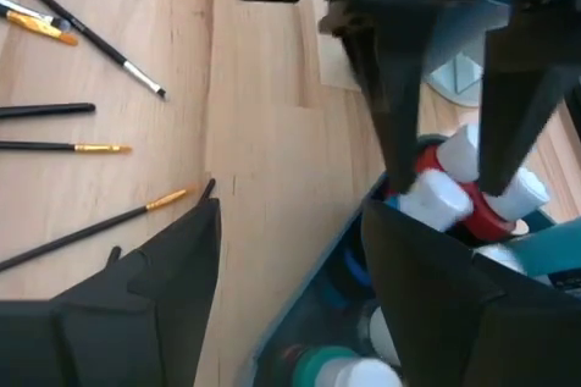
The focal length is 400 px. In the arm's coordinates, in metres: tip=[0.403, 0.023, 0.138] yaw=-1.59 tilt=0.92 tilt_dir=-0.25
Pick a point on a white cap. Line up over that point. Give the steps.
White cap: pixel (457, 150)
Spot straight below the gripper: (206, 322)
Error right in the image ≈ 0.107 m
Error up in the image ≈ 0.073 m
Image right, in the arm's axes = (cos(yaw), sin(yaw)) = (cos(-1.59), sin(-1.59)) = (-0.019, -1.000)
Image up, in the arm's axes = (-sin(yaw), cos(yaw)) = (1.000, -0.019)
Move = error right · image right + error up · image up = 0.107 · (-0.019, -1.000) + 0.073 · (1.000, -0.019) = (0.071, -0.108) m
Target = tip + move = (0.403, 0.023) + (0.071, -0.108) = (0.474, -0.085) m
Length of the move = √(0.071² + (-0.108)²) = 0.129 m
Lined up to begin with (within 0.02 m)? 0.129 ≥ 0.02, so no
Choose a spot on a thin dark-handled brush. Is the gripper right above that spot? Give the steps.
Thin dark-handled brush: pixel (61, 242)
Spot straight below the gripper: (206, 322)
Error right in the image ≈ -0.087 m
Error up in the image ≈ 0.037 m
Image right, in the arm's axes = (cos(yaw), sin(yaw)) = (cos(-1.59), sin(-1.59)) = (-0.019, -1.000)
Image up, in the arm's axes = (-sin(yaw), cos(yaw)) = (1.000, -0.019)
Move = error right · image right + error up · image up = -0.087 · (-0.019, -1.000) + 0.037 · (1.000, -0.019) = (0.039, 0.086) m
Target = tip + move = (0.403, 0.023) + (0.039, 0.086) = (0.442, 0.109) m
Length of the move = √(0.039² + 0.086²) = 0.094 m
Lined up (within 0.02 m)? 0.094 ≥ 0.02, so no
